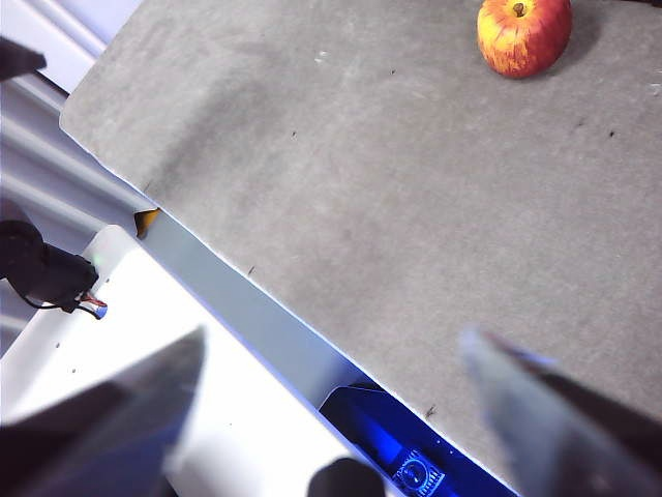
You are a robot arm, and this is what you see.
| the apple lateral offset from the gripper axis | right 14.0 centimeters |
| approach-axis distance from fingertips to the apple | 27.3 centimeters |
